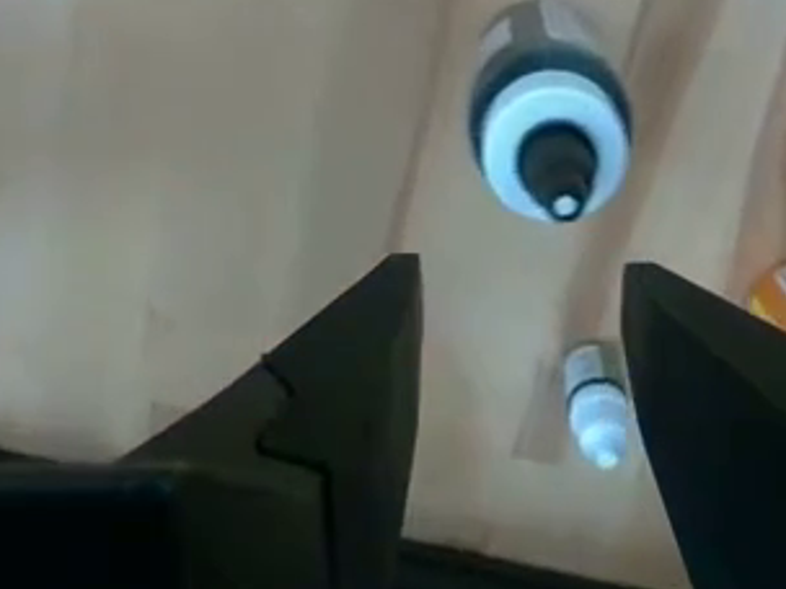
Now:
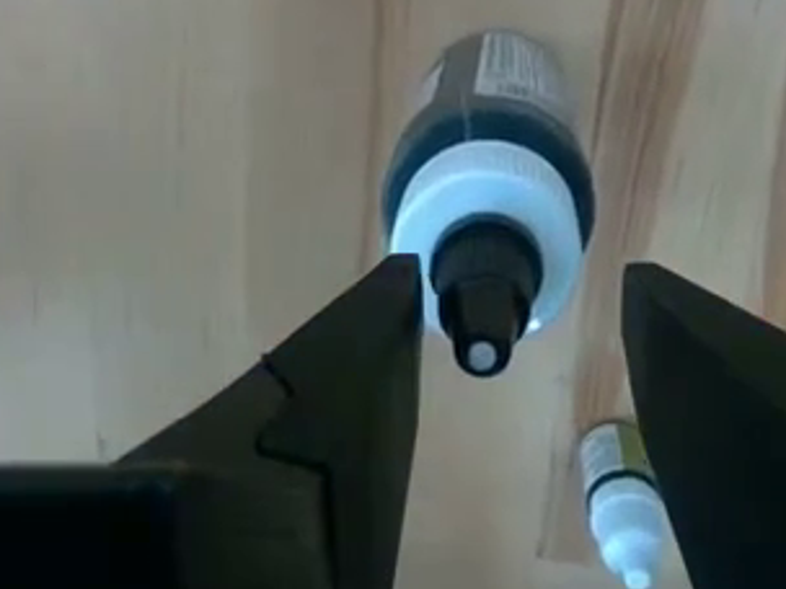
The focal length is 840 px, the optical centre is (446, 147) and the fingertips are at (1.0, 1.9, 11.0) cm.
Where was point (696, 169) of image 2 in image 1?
[694, 139]
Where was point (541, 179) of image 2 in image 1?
[601, 107]
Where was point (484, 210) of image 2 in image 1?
[558, 123]
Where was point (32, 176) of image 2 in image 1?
[133, 73]
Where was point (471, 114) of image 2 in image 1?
[549, 51]
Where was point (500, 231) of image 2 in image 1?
[574, 133]
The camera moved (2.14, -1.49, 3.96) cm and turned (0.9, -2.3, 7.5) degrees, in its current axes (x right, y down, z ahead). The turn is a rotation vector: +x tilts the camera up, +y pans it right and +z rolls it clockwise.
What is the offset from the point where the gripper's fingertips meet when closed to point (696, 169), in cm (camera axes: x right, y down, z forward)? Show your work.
Match in image 1: (694, 139)
Lens distortion: small
Corrected for the turn = (694, 139) rotated by (-0.9, 2.3, -7.5) degrees = (729, 117)
Shift in y = 117 - 169 = -52 px
Pixels from centre = 117 - 147 = -30 px
Depth = (focal length * move down - pixels from centre * move ahead) / shift = (840 * (-1.49) - (-30) * 3.96) / (-52) = (-1251.6 - (-118.8)) / (-52) = -1132.8 / (-52) = 21.8 cm
Right of the camera = (x - centre x) * depth / focal length = (696 - 446) * 21.8 / 840 = 6.5 cm
Down from the camera = (y - centre y) * depth / focal length = (169 - 147) * 21.8 / 840 = 0.6 cm
Offset = (right, down, depth) - fingertips = (6.5, 0.6, 21.8) - (1.0, 1.9, 11.0) = (5.5, -1.3, 10.8) cm
Would closing now pinch that exact spot? no
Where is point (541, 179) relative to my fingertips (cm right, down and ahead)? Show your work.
Match in image 1: (601, 107)
Lens distortion: small
Corrected for the turn = (601, 107) rotated by (-0.9, 2.3, -7.5) degrees = (630, 98)
Shift in x = 630 - 541 = 89 px
Pixels from centre = 630 - 446 = 184 px
Depth = (focal length * move right - pixels from centre * move ahead) / shift = (840 * 2.14 - 184 * 3.96) / 89 = (1797.6 - 728.64) / 89 = 1068.96 / 89 = 12.0 cm
Right of the camera = (x - centre x) * depth / focal length = (541 - 446) * 12.0 / 840 = 1.4 cm
Down from the camera = (y - centre y) * depth / focal length = (179 - 147) * 12.0 / 840 = 0.5 cm
Offset = (right, down, depth) - fingertips = (1.4, 0.5, 12.0) - (1.0, 1.9, 11.0) = (0.4, -1.4, 1.0) cm
Would closing now pinch that exact spot? maybe
